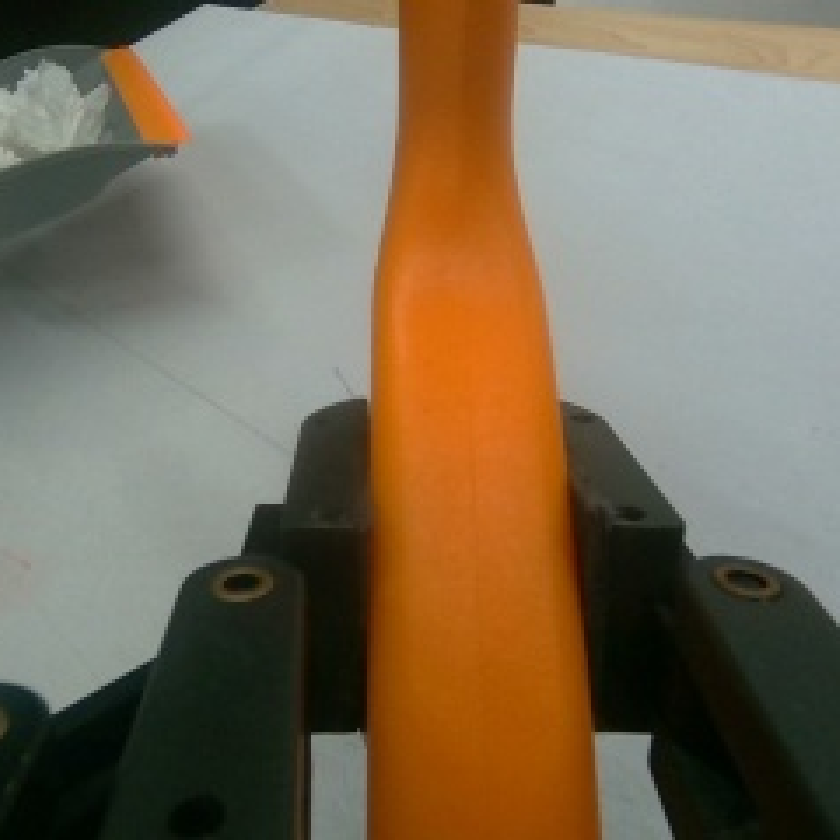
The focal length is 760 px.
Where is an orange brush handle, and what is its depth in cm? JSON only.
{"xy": [477, 708], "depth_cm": 7.1}
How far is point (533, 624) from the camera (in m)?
0.075
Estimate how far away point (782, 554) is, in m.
0.204
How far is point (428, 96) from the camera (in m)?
0.103
